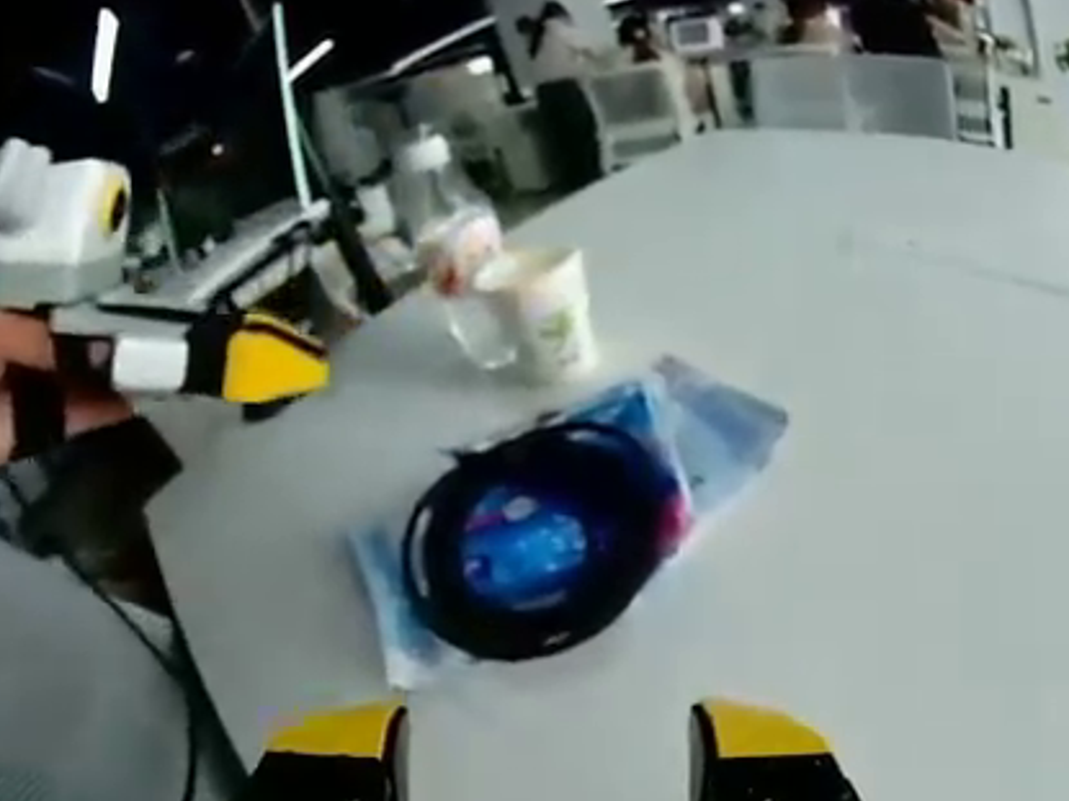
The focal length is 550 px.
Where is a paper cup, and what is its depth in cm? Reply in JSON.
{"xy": [537, 287], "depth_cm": 31.2}
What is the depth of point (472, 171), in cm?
402.8
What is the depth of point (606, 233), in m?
0.579
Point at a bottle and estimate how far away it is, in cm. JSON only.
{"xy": [449, 222], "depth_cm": 33.9}
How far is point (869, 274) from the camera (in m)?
0.354
